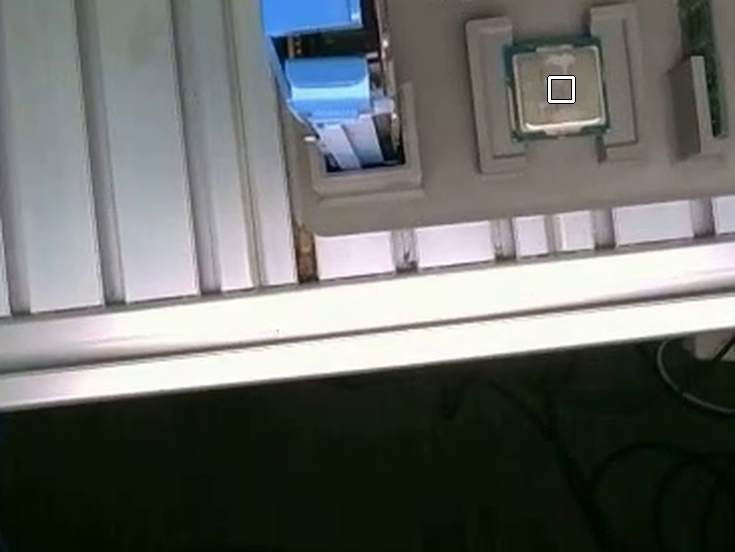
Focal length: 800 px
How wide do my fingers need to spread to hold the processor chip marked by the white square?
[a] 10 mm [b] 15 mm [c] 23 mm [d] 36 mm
d

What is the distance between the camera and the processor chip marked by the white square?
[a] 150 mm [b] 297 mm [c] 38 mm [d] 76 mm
b

